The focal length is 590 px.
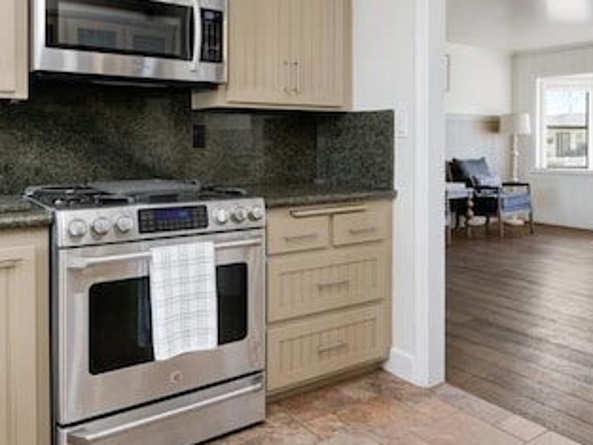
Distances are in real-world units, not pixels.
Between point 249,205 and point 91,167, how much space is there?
0.82 m

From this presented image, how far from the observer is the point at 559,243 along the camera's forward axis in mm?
6685

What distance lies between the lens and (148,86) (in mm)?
2683

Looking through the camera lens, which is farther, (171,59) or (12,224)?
(171,59)

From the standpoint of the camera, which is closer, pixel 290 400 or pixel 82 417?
pixel 82 417

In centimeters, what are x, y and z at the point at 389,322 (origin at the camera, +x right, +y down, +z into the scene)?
(46, 49, 296)

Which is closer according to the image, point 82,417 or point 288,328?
point 82,417

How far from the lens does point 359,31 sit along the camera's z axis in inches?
117

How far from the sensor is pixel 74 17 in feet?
7.07

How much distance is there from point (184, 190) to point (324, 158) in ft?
3.74

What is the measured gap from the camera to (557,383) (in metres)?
2.86

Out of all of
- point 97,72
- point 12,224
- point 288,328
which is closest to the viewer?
point 12,224

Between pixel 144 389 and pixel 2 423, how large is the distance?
443mm

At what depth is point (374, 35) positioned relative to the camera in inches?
114

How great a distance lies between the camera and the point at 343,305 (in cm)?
278

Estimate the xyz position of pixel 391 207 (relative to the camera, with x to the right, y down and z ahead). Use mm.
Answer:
(467, -81, 2879)

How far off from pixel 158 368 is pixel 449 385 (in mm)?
1413

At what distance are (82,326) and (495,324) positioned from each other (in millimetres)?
2658

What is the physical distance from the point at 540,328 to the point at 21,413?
2928mm

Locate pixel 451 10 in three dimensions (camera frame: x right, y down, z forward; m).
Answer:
(1.58, -2.15, 5.73)

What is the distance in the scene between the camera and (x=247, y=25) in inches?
105

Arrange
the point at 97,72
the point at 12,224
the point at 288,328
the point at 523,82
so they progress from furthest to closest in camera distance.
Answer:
the point at 523,82
the point at 288,328
the point at 97,72
the point at 12,224

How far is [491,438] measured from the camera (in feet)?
7.74
